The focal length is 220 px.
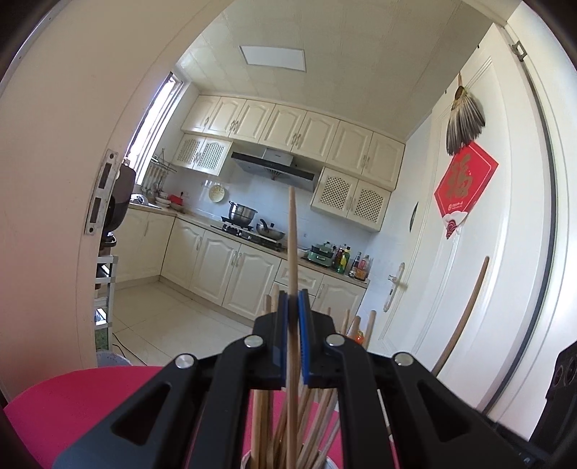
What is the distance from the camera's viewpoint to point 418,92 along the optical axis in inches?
47.46

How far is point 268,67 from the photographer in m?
1.574

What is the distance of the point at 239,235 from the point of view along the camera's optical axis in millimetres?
2128

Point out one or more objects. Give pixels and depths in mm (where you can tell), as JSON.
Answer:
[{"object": "cup", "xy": [324, 463]}, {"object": "white door", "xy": [468, 252], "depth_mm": 482}, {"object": "red paper decoration", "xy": [465, 184], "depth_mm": 563}, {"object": "stove", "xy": [249, 231], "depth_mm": 2215}]

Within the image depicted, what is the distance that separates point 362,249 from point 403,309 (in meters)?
1.586

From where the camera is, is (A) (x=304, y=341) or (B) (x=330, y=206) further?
(B) (x=330, y=206)

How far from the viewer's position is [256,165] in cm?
217.2

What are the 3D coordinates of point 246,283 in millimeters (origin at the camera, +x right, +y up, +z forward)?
(-407, -391, 2038)

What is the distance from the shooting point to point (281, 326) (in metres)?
0.089

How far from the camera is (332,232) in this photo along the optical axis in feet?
7.820

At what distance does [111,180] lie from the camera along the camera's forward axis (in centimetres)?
27.3

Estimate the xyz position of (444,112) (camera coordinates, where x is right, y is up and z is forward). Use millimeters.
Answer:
(801, 668, 795)

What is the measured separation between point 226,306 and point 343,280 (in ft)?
3.800

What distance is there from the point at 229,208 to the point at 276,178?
0.649 metres

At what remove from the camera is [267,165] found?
2.141 metres

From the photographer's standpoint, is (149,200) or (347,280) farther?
(149,200)

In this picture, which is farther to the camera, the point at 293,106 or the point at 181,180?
the point at 181,180

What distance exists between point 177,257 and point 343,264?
66.54 inches
